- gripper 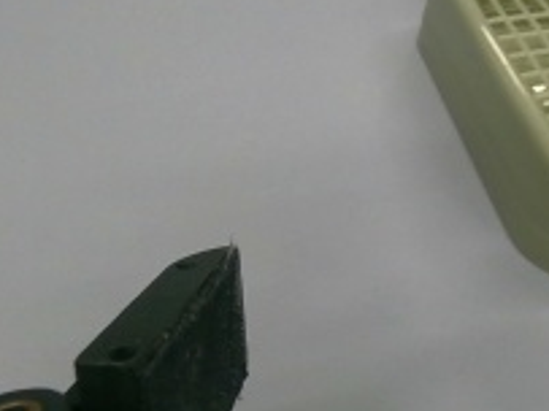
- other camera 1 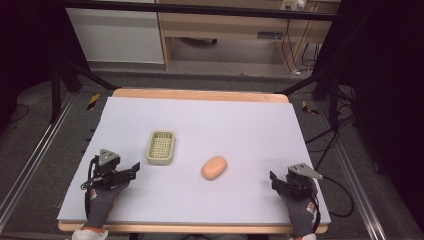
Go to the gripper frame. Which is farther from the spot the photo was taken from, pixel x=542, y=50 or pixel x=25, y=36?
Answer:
Ranking pixel x=542, y=50 and pixel x=25, y=36 by depth, the farther comes out as pixel x=25, y=36.
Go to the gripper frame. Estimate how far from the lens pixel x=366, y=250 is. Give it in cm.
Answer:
The estimated depth of pixel x=366, y=250 from the camera is 16.0 cm.
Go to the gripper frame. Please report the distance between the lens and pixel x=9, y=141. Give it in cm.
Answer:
Along the camera's viewing axis, pixel x=9, y=141 is 19.7 cm out.
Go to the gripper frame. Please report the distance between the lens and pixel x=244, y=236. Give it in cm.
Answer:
Pixel x=244, y=236 sits 16.7 cm from the camera.
